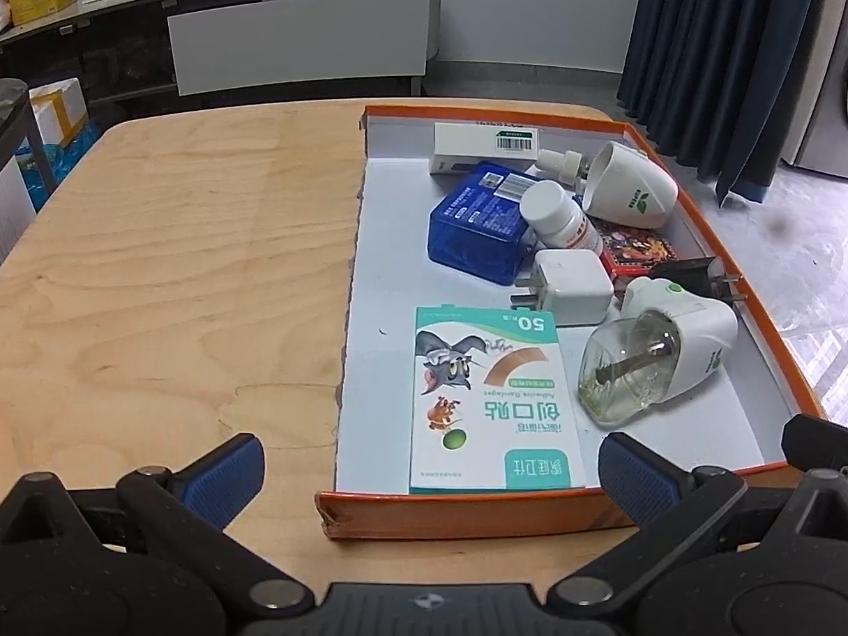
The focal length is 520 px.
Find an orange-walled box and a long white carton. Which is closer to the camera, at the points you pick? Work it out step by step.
Orange-walled box: pixel (471, 523), depth ≈ 18.6 cm
Long white carton: pixel (485, 146), depth ≈ 34.9 cm
Depths: 18.6 < 34.9
Closer: orange-walled box
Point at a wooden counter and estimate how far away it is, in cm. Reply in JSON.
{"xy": [157, 289], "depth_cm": 30.2}
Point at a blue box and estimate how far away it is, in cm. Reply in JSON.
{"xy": [481, 223], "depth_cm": 30.5}
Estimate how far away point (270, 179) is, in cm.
40.1
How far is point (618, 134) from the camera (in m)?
0.408
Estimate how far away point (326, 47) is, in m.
1.052
